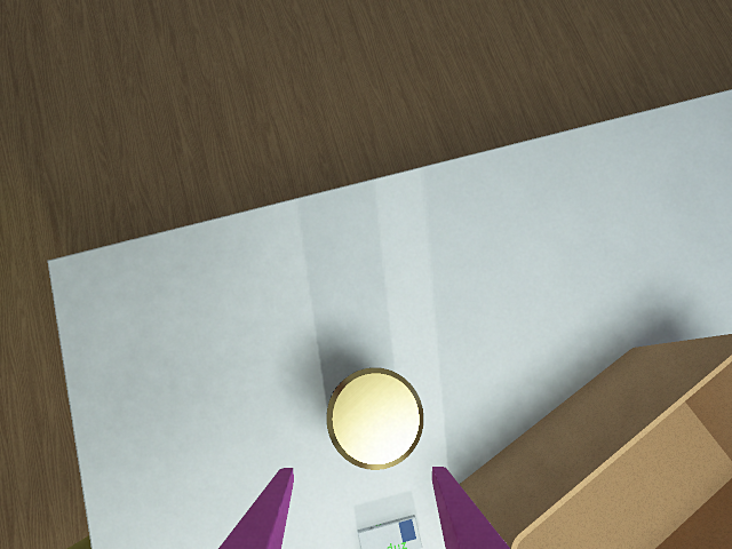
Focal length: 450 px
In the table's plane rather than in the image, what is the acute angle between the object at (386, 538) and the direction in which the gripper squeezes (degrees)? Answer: 12
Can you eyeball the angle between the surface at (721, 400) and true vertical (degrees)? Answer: 0
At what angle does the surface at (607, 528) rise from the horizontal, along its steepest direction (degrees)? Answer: 0
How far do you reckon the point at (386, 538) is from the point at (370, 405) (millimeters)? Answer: 162
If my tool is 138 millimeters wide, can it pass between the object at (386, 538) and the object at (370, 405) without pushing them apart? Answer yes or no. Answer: No
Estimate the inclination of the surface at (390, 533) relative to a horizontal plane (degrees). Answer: 0
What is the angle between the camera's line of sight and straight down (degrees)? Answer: 15
